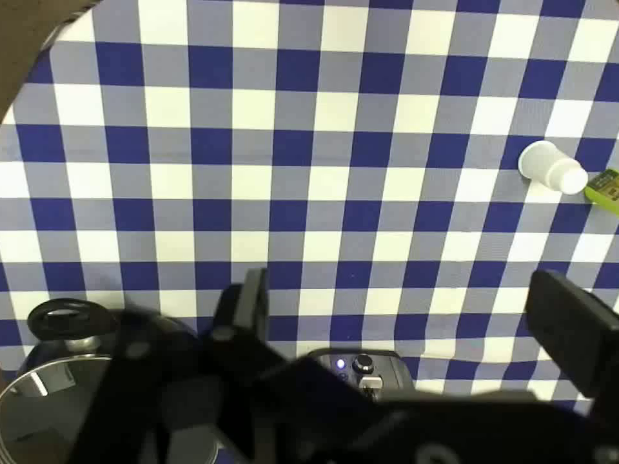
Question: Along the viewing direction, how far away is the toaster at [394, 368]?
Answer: 626 millimeters.

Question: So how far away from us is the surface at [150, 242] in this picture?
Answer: 553 millimeters.

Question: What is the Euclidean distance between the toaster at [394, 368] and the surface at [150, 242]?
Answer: 351 millimeters.

